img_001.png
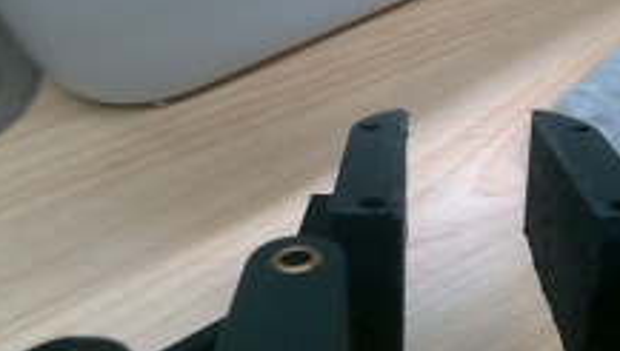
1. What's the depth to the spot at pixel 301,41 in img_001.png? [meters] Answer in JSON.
{"result_m": 0.179}
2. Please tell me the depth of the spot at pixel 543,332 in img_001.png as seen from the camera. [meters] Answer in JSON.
{"result_m": 0.128}
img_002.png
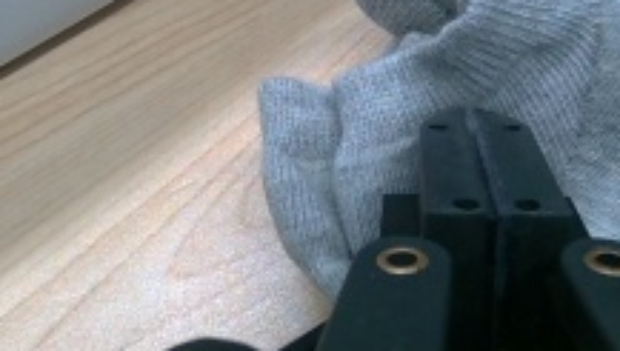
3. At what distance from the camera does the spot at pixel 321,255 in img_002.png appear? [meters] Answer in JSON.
{"result_m": 0.100}
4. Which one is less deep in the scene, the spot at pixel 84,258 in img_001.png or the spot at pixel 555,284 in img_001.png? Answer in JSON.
{"result": "spot at pixel 555,284 in img_001.png"}
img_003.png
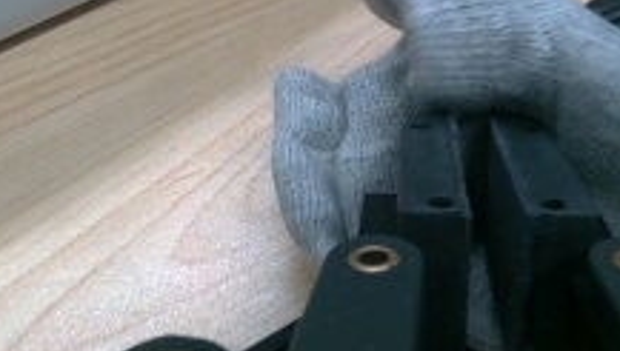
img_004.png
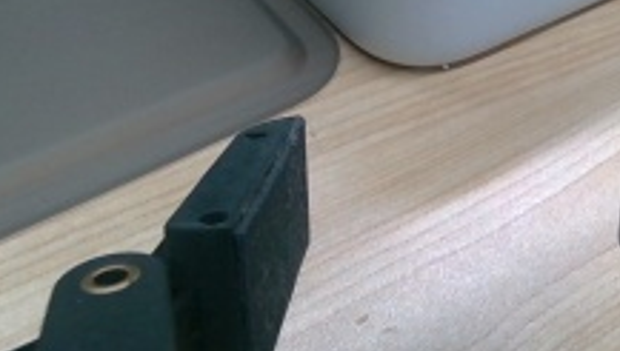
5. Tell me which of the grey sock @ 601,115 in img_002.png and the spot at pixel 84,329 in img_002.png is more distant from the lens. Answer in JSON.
{"result": "spot at pixel 84,329 in img_002.png"}
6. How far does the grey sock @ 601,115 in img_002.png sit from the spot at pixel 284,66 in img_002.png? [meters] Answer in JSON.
{"result_m": 0.075}
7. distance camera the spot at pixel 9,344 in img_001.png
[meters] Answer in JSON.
{"result_m": 0.136}
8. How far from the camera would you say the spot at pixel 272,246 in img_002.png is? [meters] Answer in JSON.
{"result_m": 0.121}
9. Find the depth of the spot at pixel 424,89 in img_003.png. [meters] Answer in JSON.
{"result_m": 0.092}
